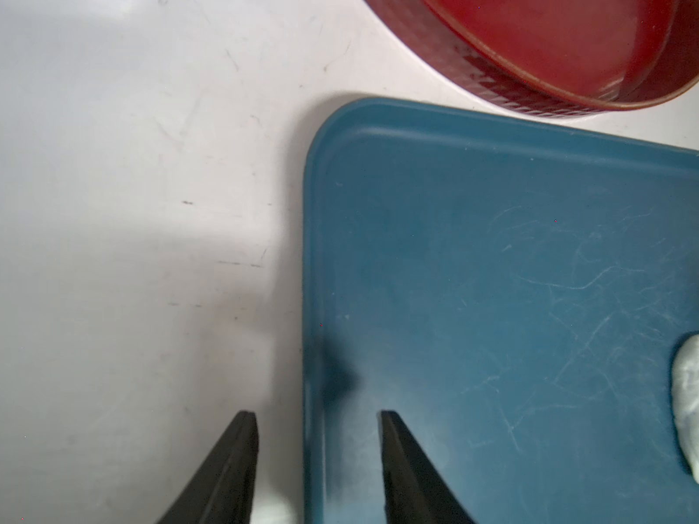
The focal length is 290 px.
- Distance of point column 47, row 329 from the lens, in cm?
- The camera is 8.3 cm from point column 47, row 329.
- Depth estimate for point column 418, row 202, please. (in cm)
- 12.9 cm or so.
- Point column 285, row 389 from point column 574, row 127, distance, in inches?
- It's about 7.7 in.
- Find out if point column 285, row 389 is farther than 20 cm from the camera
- no
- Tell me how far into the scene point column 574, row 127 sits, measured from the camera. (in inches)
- Point column 574, row 127 sits about 6.8 in away.
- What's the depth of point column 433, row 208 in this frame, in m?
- I'd say 0.131 m.
